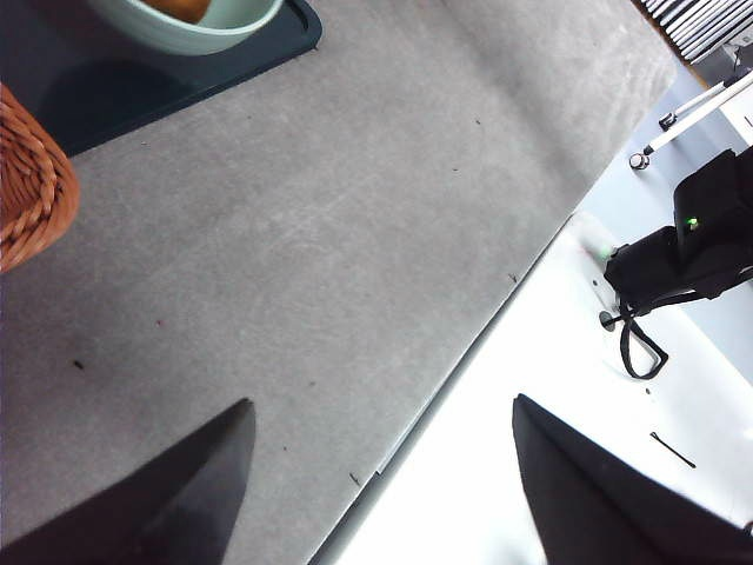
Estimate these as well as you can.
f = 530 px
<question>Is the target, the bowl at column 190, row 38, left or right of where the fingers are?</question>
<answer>left</answer>
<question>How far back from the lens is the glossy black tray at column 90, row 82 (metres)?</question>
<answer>0.318 metres</answer>
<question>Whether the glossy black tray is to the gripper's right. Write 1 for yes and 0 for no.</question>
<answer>0</answer>
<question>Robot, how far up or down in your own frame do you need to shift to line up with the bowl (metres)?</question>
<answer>up: 0.092 metres</answer>
